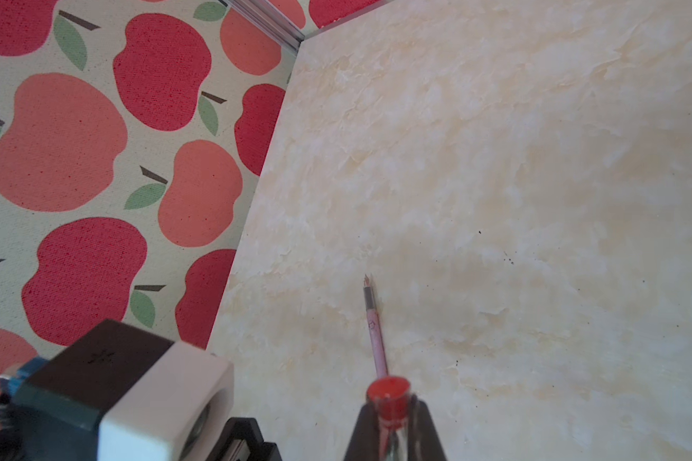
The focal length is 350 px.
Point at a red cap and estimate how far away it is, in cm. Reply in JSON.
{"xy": [388, 393], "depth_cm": 9.0}
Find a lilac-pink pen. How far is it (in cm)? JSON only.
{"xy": [367, 290], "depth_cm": 41.7}
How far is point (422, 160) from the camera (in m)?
0.427
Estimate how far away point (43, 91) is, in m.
0.499
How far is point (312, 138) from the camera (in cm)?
59.8
